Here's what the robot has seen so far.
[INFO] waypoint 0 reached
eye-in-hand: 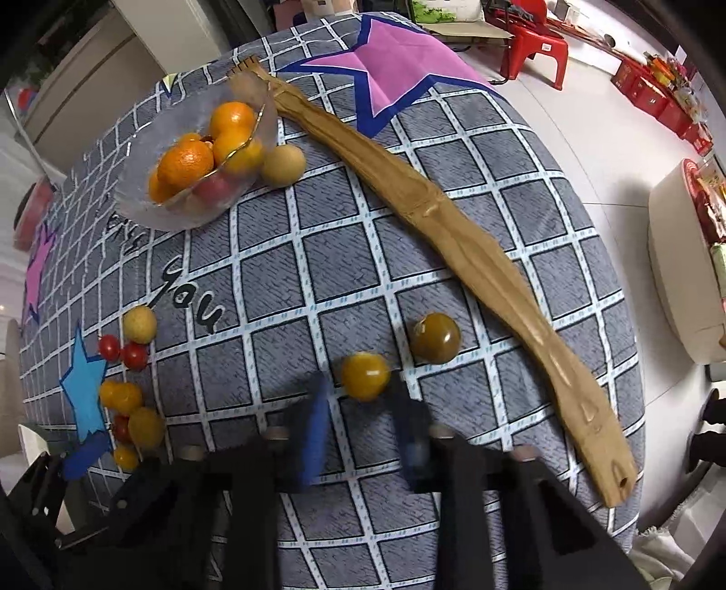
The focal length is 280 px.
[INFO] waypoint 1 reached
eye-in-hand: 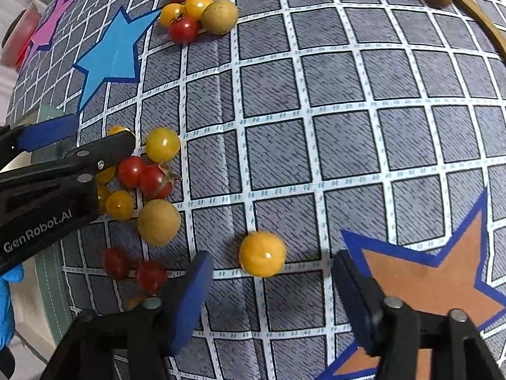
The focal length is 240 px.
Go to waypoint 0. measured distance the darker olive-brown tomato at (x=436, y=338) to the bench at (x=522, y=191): 0.107 meters
